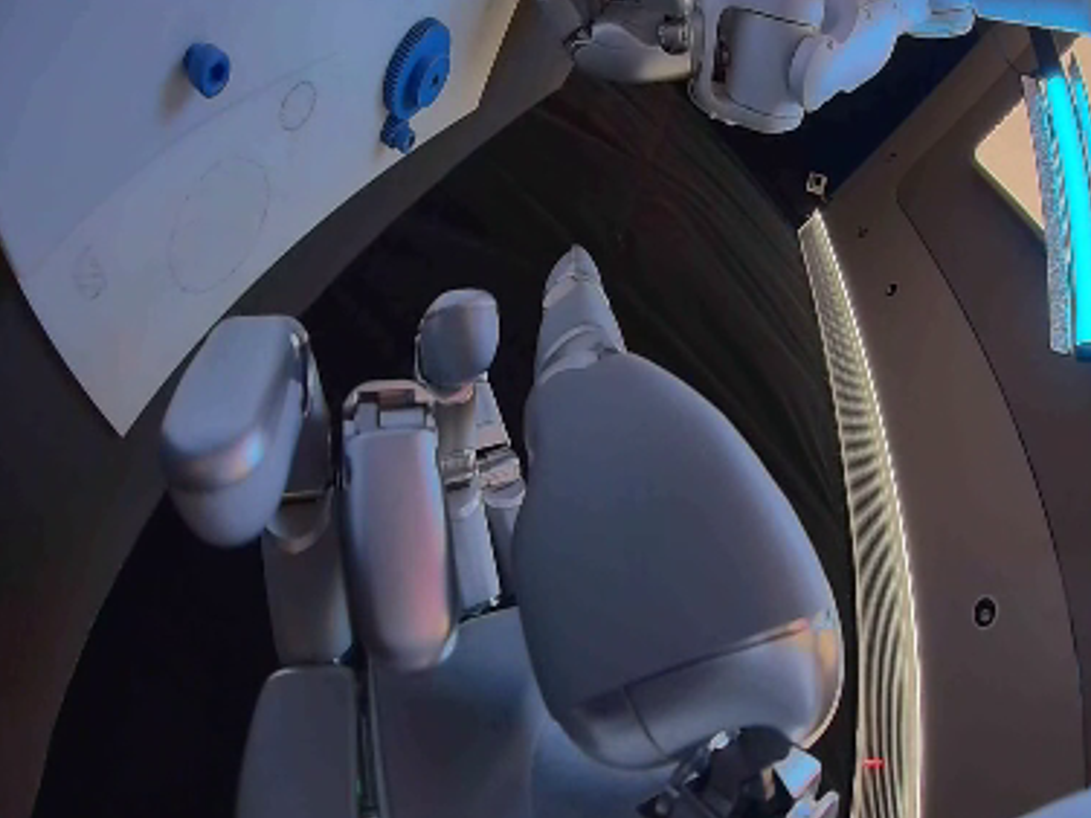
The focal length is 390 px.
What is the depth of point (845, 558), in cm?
126.9
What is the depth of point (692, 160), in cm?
196.3
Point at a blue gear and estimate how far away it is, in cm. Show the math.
Pixel: (416, 71)
Opposite edges: (384, 138), (441, 24)
Apparent span = sqrt((441 - 384)^2 + (138 - 24)^2) = 127 px
Physical span ≈ 7.5 cm
Distance from the camera = focal length * physical span / apparent span = 390 * 7.5 / 127 = 23.0 cm
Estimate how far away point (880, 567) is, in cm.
110.4
